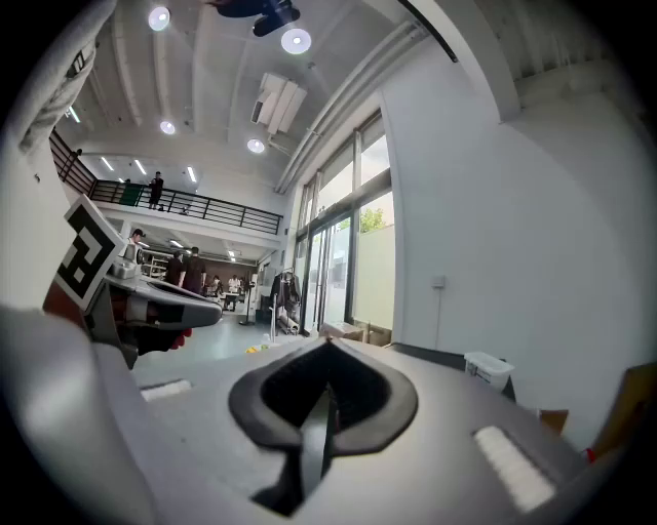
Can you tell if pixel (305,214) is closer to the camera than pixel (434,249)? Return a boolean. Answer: false
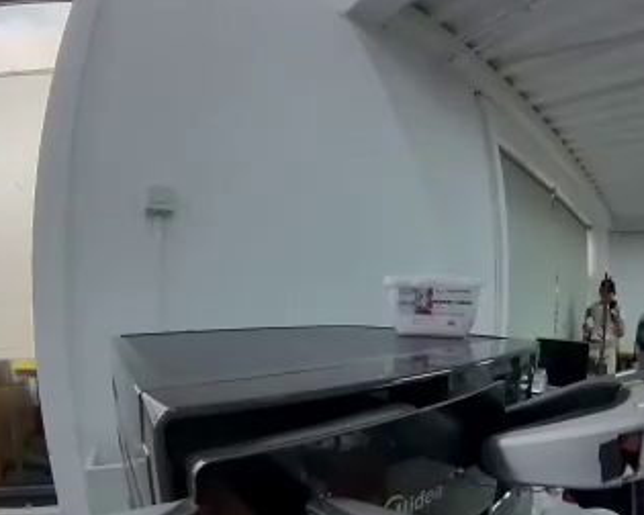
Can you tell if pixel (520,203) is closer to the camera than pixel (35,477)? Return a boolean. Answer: false
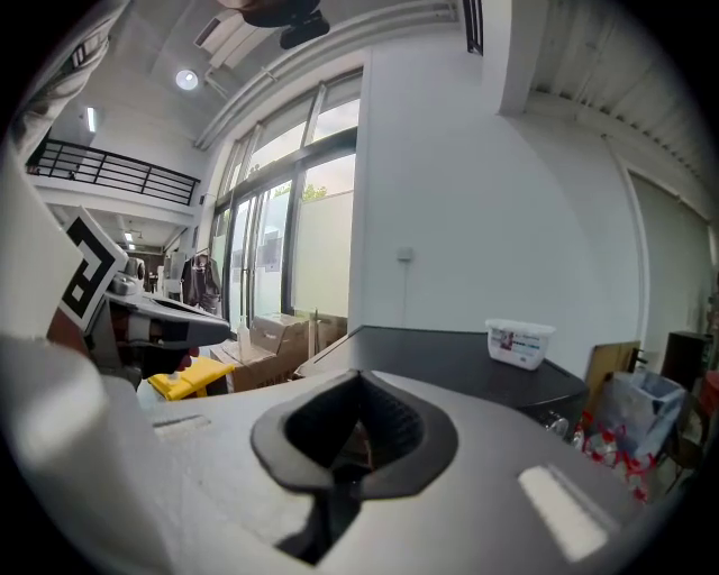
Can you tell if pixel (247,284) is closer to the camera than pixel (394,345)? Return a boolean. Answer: false
